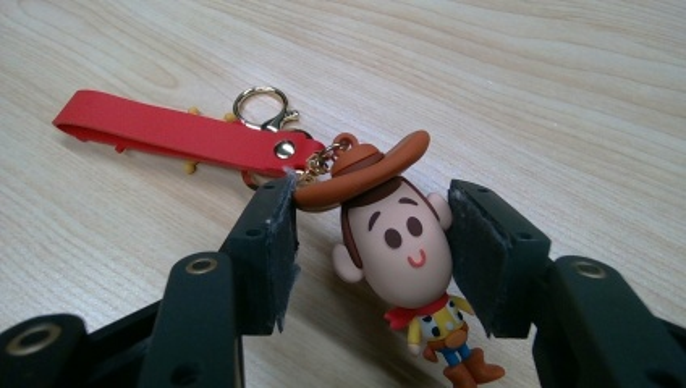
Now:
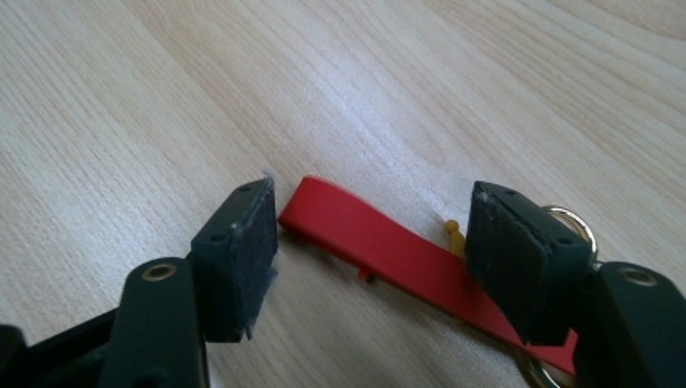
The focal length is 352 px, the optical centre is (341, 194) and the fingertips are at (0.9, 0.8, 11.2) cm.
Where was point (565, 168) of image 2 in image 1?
[270, 64]
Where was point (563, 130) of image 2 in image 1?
[268, 40]
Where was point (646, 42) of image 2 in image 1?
out of view
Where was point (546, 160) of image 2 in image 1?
[255, 63]
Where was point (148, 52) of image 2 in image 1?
out of view
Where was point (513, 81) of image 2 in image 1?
[229, 19]
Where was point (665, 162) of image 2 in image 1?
[346, 41]
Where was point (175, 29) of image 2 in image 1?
out of view
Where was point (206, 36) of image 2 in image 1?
out of view
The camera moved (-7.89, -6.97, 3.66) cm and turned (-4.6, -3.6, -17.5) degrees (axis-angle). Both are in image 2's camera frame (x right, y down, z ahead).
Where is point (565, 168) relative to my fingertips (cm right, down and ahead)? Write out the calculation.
Match in image 1: (270, 64)
Lens distortion: small
With the camera's turn undone = (270, 64) rotated by (4.6, 3.6, 17.5) degrees = (338, 20)
Disparity in x = 338 - 565 = -227 px
Pixels from centre = 338 - 341 = -3 px
Depth = (focal length * move right - pixels from centre * move ahead) / disparity = (352 * (-7.89) - (-3) * 3.66) / (-227) = (-2777.28 - (-10.98)) / (-227) = -2766.3 / (-227) = 12.2 cm
Right of the camera = (x - centre x) * depth / focal length = (565 - 341) * 12.2 / 352 = 7.8 cm
Down from the camera = (y - centre y) * depth / focal length = (168 - 194) * 12.2 / 352 = -0.9 cm
From the fingertips = (right, down, depth) - fingertips = (7.8, -0.9, 12.2) - (0.9, 0.8, 11.2) = (6.9, -1.7, 1.0) cm
Between the fingers? no
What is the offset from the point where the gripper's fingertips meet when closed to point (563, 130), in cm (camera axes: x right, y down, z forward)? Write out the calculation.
Match in image 1: (268, 40)
Lens distortion: small
With the camera's turn undone = (268, 40) rotated by (4.6, 3.6, 17.5) degrees = (343, -6)
Disparity in x = 343 - 563 = -220 px
Pixels from centre = 343 - 341 = 2 px
Depth = (focal length * move right - pixels from centre * move ahead) / disparity = (352 * (-7.89) - 2 * 3.66) / (-220) = (-2777.28 - 7.32) / (-220) = -2784.6 / (-220) = 12.7 cm
Right of the camera = (x - centre x) * depth / focal length = (563 - 341) * 12.7 / 352 = 8.0 cm
Down from the camera = (y - centre y) * depth / focal length = (130 - 194) * 12.7 / 352 = -2.3 cm
From the fingertips = (right, down, depth) - fingertips = (8.0, -2.3, 12.7) - (0.9, 0.8, 11.2) = (7.1, -3.1, 1.5) cm
Between the fingers? no
